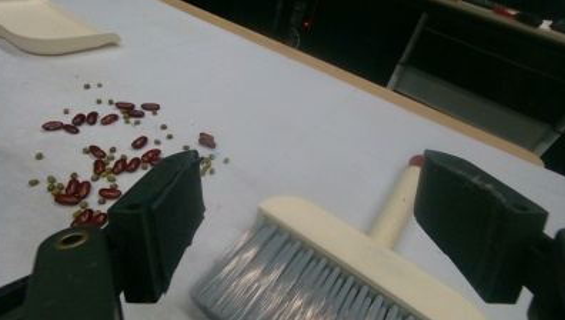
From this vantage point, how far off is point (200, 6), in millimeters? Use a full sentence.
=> Relative to the camera, point (200, 6) sits at a depth of 1422 mm.
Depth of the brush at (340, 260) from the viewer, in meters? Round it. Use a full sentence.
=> The z-distance from the camera to the brush at (340, 260) is 0.19 m.
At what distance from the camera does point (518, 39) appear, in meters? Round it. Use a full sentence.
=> Point (518, 39) appears at a camera distance of 0.94 m.
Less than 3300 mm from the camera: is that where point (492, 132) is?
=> yep
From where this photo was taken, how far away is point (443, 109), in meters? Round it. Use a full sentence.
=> Along the camera's viewing axis, point (443, 109) is 1.61 m out.
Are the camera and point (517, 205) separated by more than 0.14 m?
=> nope
